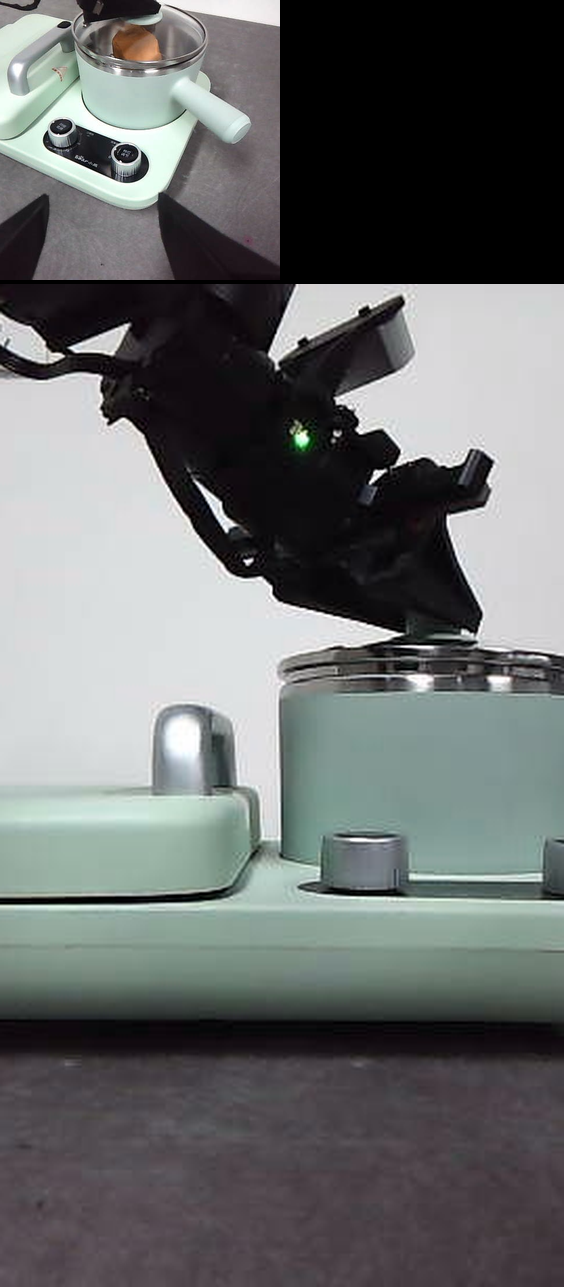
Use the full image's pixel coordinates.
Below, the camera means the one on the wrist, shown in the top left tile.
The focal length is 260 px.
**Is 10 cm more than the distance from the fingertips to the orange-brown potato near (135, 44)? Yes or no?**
No.

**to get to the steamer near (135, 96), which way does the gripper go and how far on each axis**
Right 3.6 cm, then up 1.1 cm, then forward 18.3 cm.

